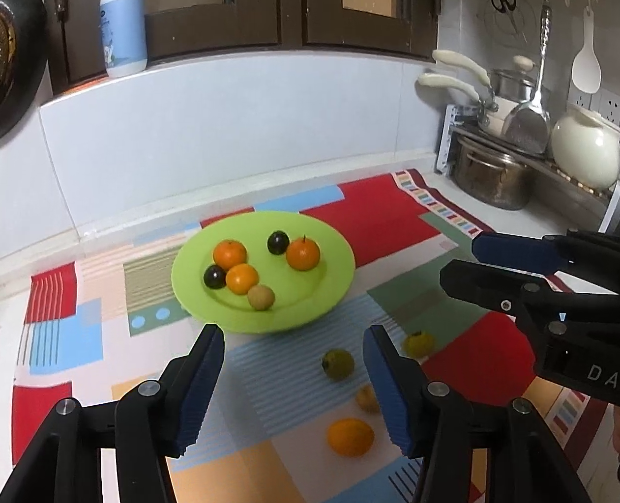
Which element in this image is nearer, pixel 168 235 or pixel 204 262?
pixel 204 262

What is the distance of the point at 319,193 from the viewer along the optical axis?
50.2 cm

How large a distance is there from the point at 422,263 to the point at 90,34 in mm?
569

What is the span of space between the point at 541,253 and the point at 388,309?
0.21 metres

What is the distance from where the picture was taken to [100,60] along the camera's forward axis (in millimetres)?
283

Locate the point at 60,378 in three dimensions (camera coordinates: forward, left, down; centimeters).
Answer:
(21.8, 26.4, 13.6)

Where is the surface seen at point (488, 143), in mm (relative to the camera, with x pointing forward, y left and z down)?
(484, -349, -208)

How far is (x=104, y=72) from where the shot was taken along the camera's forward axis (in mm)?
296

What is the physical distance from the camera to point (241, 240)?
40.4cm

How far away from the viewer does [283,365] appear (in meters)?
0.26

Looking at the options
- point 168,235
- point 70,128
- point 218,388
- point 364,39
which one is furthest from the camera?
point 364,39

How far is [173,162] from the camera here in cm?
37.6

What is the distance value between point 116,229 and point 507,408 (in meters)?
0.46

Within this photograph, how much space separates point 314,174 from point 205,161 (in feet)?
0.60

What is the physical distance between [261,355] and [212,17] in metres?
0.46

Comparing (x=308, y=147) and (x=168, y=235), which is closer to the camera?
(x=168, y=235)

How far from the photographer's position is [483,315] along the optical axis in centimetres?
31.2

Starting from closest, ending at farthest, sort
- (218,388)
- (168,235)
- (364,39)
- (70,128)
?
(218,388) < (70,128) < (168,235) < (364,39)

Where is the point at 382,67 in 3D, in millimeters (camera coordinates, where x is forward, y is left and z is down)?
(450, -131, -324)

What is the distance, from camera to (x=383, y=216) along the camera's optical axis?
47.5cm

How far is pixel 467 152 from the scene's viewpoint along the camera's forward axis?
20.64 inches

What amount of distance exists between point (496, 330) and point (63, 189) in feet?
1.89
